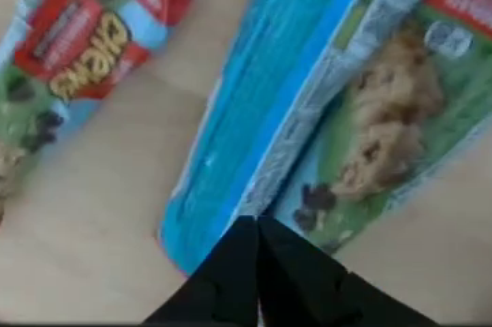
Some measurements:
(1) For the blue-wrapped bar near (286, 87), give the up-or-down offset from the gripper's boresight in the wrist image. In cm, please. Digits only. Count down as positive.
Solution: -3.1
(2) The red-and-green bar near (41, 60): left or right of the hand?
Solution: left
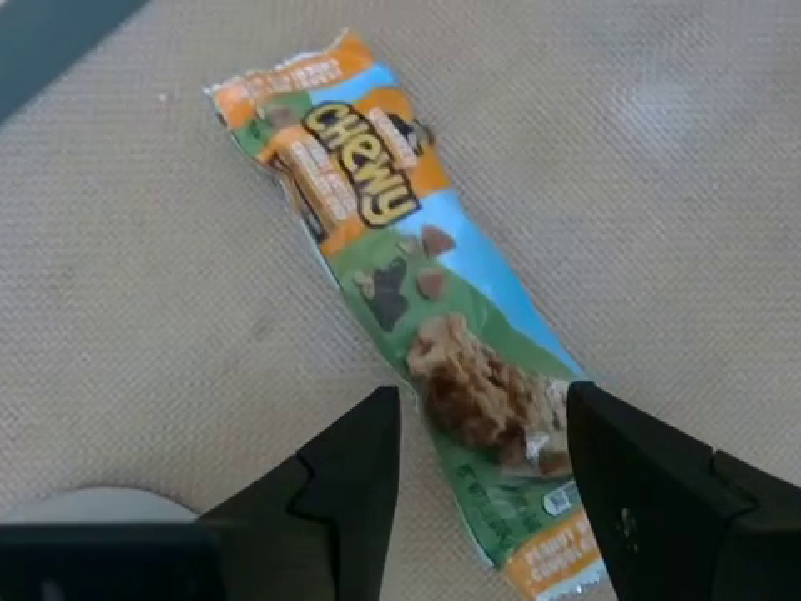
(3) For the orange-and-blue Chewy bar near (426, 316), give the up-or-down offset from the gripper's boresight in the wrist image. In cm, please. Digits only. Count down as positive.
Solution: -1.4
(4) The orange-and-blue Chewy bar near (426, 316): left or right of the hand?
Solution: left
